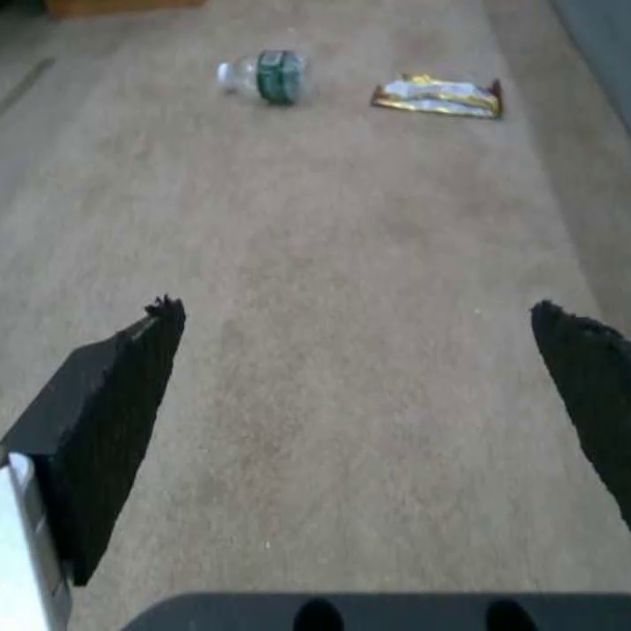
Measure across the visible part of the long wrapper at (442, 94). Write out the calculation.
Physical span ≈ 20.0 cm
Endpoints: (374, 90), (501, 99)
Span in the image = √((501 - 374)² + (99 - 90)²) = 127 px
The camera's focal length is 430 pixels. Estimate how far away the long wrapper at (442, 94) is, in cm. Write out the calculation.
Distance = focal length · physical span / span in the image = 430 · 20.0 / 127 = 67.7 cm
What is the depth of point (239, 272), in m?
0.505
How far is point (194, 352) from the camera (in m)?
0.442
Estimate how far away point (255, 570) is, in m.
0.320
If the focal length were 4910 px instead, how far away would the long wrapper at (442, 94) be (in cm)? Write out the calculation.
Distance = focal length · physical span / span in the image = 4910 · 20.0 / 127 = 773.2 cm
